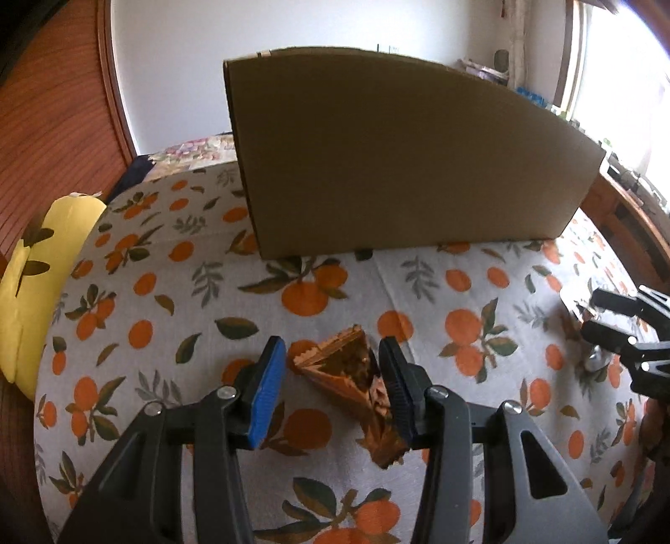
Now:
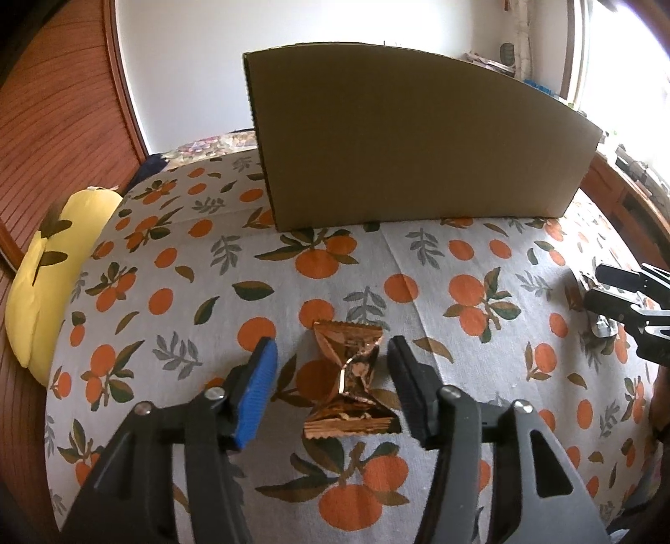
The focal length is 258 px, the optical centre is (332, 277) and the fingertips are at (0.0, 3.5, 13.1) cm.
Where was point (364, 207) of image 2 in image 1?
[355, 233]
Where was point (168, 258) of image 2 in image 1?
[148, 285]
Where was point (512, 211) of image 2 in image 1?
[510, 233]
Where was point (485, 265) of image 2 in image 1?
[482, 296]
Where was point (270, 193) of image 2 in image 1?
[253, 218]
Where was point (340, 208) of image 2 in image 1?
[329, 235]
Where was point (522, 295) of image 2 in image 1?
[519, 327]
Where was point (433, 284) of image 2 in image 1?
[428, 321]
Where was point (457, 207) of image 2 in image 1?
[454, 232]
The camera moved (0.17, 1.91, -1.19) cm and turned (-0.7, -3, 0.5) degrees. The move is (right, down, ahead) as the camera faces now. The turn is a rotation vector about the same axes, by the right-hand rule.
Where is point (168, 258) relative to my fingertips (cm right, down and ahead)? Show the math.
Match in image 1: (148, 285)
Lens distortion: too large to triangulate
Estimated depth ≈ 16.7 cm
Right of the camera ≈ -12.5 cm
Down from the camera ≈ -1.4 cm
Offset = (right, down, depth) − fingertips = (-12.5, -1.4, 16.7) − (0.0, 3.5, 13.1) = (-12.5, -4.9, 3.6) cm
Between the fingers? no
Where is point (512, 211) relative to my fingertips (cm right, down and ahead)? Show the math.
Match in image 1: (510, 233)
Lens distortion: too large to triangulate
Estimated depth ≈ 18.7 cm
Right of the camera ≈ 16.4 cm
Down from the camera ≈ -6.0 cm
Offset = (right, down, depth) − fingertips = (16.4, -6.0, 18.7) − (0.0, 3.5, 13.1) = (16.4, -9.5, 5.6) cm
Between the fingers? no
